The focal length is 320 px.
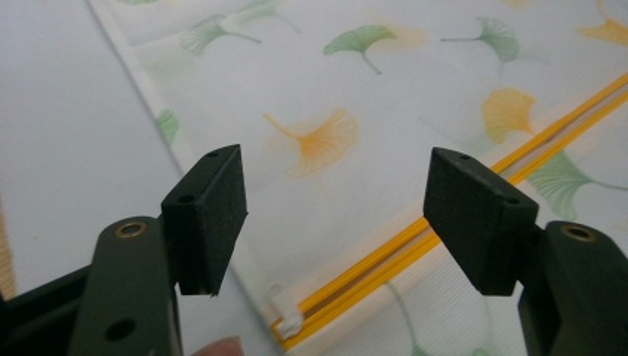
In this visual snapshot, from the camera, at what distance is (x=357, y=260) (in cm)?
15.5

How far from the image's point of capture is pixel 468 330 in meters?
0.138

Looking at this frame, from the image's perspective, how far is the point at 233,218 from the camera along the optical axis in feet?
0.314

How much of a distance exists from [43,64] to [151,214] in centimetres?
16.4

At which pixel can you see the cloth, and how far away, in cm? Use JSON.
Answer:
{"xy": [333, 89], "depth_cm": 22.3}

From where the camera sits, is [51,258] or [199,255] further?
[51,258]

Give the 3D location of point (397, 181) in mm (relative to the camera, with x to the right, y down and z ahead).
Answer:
(47, 2, 181)

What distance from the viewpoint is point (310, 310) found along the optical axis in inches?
5.56

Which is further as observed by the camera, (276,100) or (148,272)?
(276,100)

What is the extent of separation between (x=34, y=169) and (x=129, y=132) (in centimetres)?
5.3

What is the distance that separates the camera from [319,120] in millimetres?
206

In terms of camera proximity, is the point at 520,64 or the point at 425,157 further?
the point at 520,64

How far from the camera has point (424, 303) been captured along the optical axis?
0.144 metres

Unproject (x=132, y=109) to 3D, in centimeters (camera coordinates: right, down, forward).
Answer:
(-11.9, -4.5, 21.0)

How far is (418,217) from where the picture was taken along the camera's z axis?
0.554ft

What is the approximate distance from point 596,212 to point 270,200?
0.175 meters

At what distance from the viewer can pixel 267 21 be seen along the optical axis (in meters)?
0.268

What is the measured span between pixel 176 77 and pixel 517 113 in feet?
0.769
